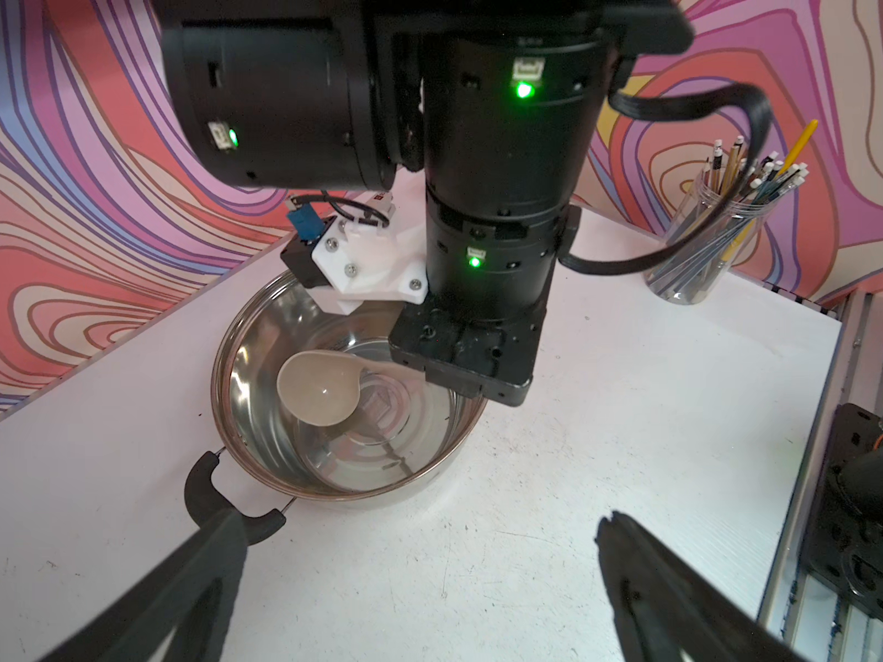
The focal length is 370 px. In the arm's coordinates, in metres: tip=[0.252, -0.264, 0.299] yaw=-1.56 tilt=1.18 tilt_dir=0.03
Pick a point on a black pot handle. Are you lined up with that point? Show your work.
Black pot handle: pixel (205, 502)
Where the gripper would land if it went straight down: (436, 627)
Error right in the image ≈ -0.161 m
Error up in the image ≈ 0.060 m
Image right, in the arm's axes = (cos(yaw), sin(yaw)) = (cos(-1.56), sin(-1.56)) = (0.011, -1.000)
Image up, in the arm's axes = (-sin(yaw), cos(yaw)) = (1.000, 0.011)
Move = error right × image right + error up × image up = -0.161 × (0.011, -1.000) + 0.060 × (1.000, 0.011) = (0.058, 0.162) m
Goal = tip + move = (0.252, -0.264) + (0.058, 0.162) = (0.310, -0.102) m
Length of the move = √(0.058² + 0.162²) = 0.172 m
Lined up (within 0.02 m)? 0.172 ≥ 0.02, so no
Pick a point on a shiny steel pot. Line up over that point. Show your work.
Shiny steel pot: pixel (282, 325)
Where the gripper would land if it went straight down: (436, 627)
Error right in the image ≈ -0.159 m
Error up in the image ≈ 0.241 m
Image right, in the arm's axes = (cos(yaw), sin(yaw)) = (cos(-1.56), sin(-1.56)) = (0.011, -1.000)
Image up, in the arm's axes = (-sin(yaw), cos(yaw)) = (1.000, 0.011)
Move = error right × image right + error up × image up = -0.159 × (0.011, -1.000) + 0.241 × (1.000, 0.011) = (0.239, 0.162) m
Goal = tip + move = (0.252, -0.264) + (0.239, 0.162) = (0.491, -0.102) m
Length of the move = √(0.239² + 0.162²) = 0.289 m
Lined up before the move (within 0.02 m)? 0.289 ≥ 0.02, so no
